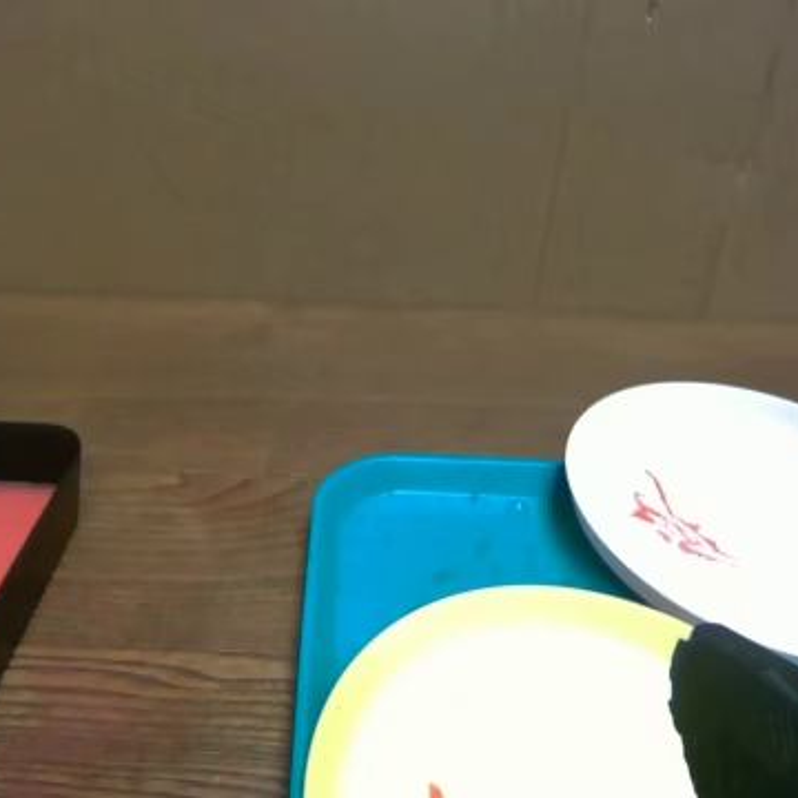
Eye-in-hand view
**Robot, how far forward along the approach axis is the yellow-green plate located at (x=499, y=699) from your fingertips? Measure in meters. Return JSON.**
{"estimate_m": 0.13}

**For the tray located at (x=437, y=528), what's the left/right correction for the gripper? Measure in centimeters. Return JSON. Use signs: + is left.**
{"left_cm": -6}

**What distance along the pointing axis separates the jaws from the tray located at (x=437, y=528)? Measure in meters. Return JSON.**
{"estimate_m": 0.23}

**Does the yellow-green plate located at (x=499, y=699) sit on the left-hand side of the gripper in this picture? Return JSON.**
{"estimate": false}

